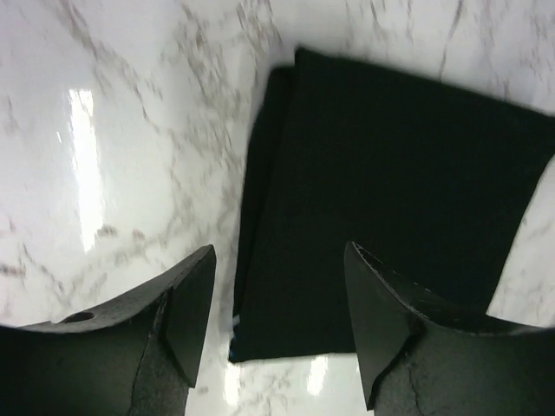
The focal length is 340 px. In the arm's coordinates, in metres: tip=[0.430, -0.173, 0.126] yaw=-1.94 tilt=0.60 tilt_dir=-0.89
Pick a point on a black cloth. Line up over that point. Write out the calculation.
Black cloth: at (413, 168)
Spot straight below the gripper: (231, 184)
Error right in the picture: about 0.140 m
Error up in the picture: about 0.005 m
Picture right, in the arm's axes = (cos(yaw), sin(yaw)) = (cos(-1.94), sin(-1.94)) = (-0.361, -0.933)
Picture up, in the arm's axes = (-sin(yaw), cos(yaw)) = (0.933, -0.361)
Move = error right * picture right + error up * picture up = 0.140 * (-0.361, -0.933) + 0.005 * (0.933, -0.361) = (-0.046, -0.132) m
New position = tip + move = (0.430, -0.173) + (-0.046, -0.132) = (0.384, -0.305) m
Length of the move = sqrt((-0.046)^2 + (-0.132)^2) = 0.140 m
Lined up before the move (within 0.02 m)? 0.140 >= 0.02, so no
